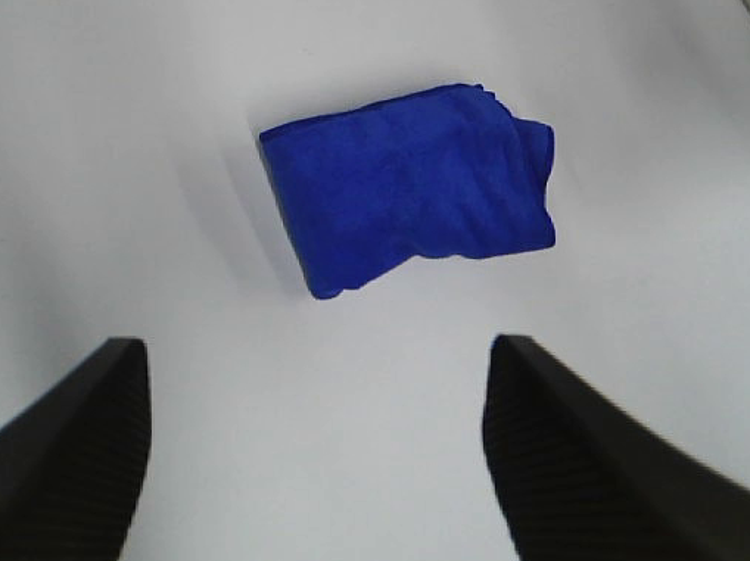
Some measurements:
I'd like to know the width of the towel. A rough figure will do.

Roughly 10 cm.

